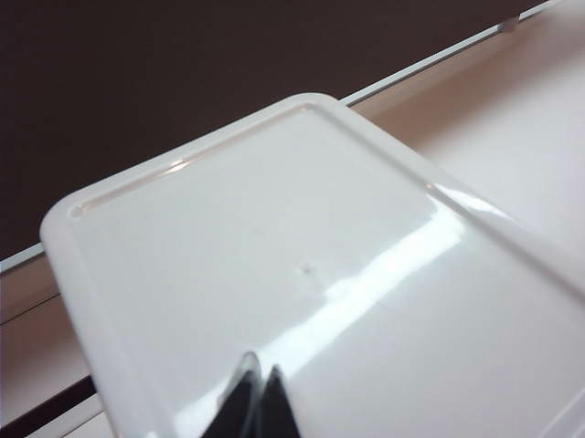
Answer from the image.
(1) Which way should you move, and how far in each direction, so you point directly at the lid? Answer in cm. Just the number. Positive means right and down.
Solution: [+1, -1]
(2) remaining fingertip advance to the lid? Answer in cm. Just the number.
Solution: 5
